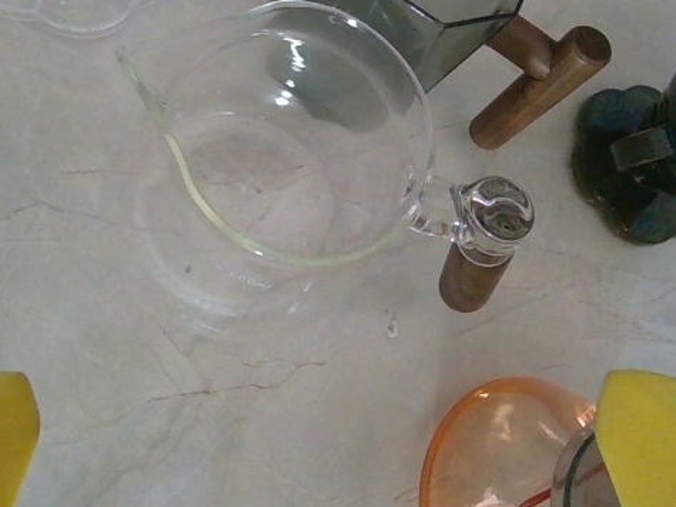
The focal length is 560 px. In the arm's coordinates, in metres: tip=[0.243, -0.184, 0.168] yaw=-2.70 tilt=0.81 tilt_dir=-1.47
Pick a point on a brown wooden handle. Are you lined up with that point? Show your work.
Brown wooden handle: pixel (555, 67)
Spot straight below the gripper: (192, 379)
Gap right in the picture ≈ 0.124 m
Gap up in the picture ≈ 0.118 m
Picture right, in the arm's axes = (cos(yaw), sin(yaw)) = (cos(-2.70), sin(-2.70)) = (-0.904, -0.427)
Picture up, in the arm's axes = (-sin(yaw), cos(yaw)) = (0.427, -0.904)
Move = gap right × picture right + gap up × picture up = 0.124 × (-0.904, -0.427) + 0.118 × (0.427, -0.904) = (-0.062, -0.160) m
New position = tip + move = (0.243, -0.184) + (-0.062, -0.160) = (0.181, -0.344) m
Distance to move = √((-0.062)² + (-0.160)²) = 0.172 m
Lined up (within 0.02 m)? 0.172 ≥ 0.02, so no
